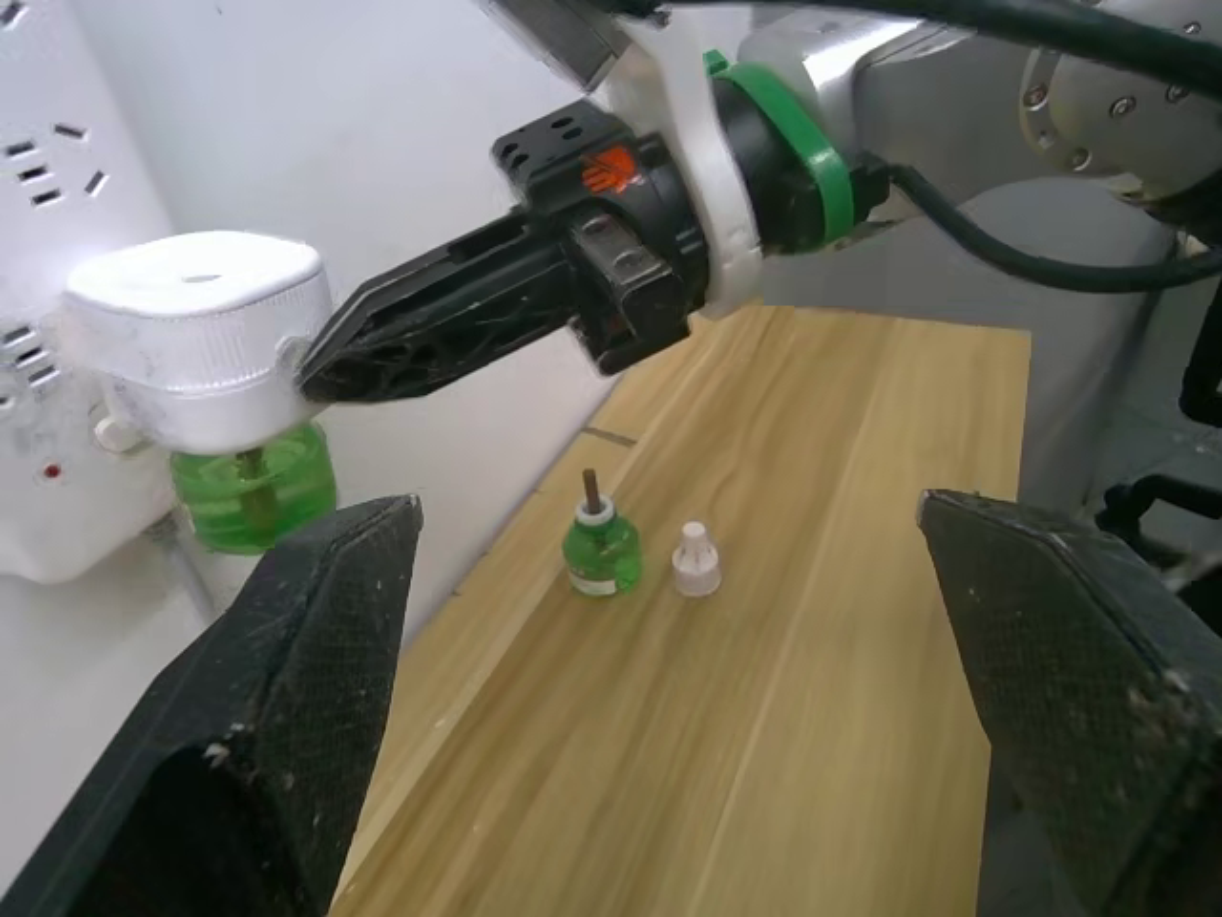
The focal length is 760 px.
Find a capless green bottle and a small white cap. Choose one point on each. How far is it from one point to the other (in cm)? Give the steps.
Capless green bottle: at (592, 543), depth: about 42.2 cm
Small white cap: at (694, 560), depth: about 42.2 cm
Gap across the image: about 5.7 cm
Depth gap = 42.2 - 42.2 = 0.0 cm
Distance = sqrt(gap across the image^2 + depth gap^2) = sqrt(5.7^2 + 0.0^2) = 5.7 cm
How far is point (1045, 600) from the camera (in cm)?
7.6
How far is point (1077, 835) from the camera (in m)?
0.070
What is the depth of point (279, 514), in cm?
21.0
